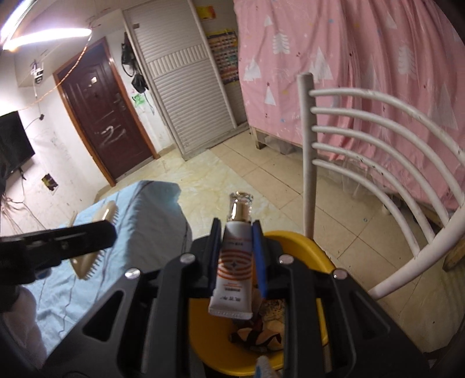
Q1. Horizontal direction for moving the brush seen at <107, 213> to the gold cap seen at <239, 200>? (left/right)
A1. right

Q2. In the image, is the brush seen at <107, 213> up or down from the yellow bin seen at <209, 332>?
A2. up

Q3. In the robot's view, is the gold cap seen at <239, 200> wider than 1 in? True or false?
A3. false

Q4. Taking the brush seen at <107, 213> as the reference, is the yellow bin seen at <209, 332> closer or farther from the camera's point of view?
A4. farther

